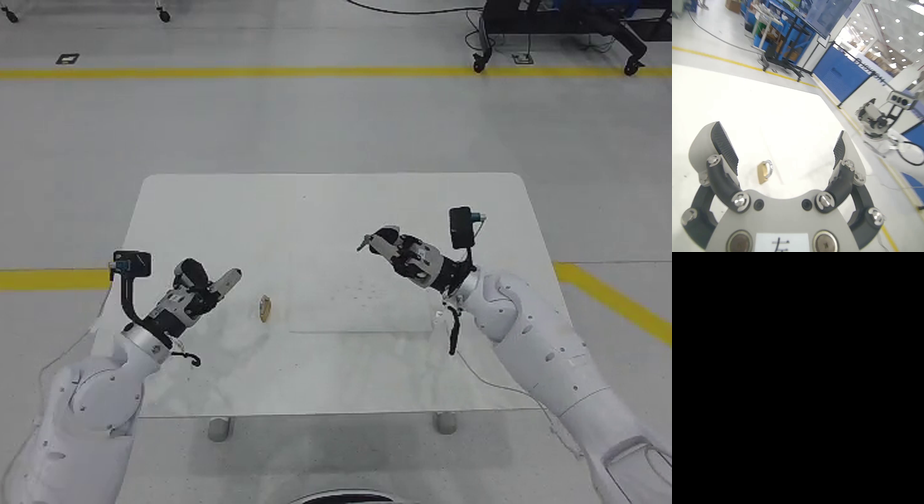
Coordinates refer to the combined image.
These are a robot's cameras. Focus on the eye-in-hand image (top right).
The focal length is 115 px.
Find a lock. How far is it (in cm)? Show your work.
Location: (762, 171)
Edge pixels: (764, 160), (766, 181)
Size in the image = √((766 − 764)² + (181 − 160)²) = 21 px
True size ≈ 4.4 cm
Depth = focal length × true size / size in the image = 115 × 4.4 / 21 = 24.1 cm
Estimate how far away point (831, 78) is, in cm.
319.1
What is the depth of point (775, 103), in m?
0.49
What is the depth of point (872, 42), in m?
5.39
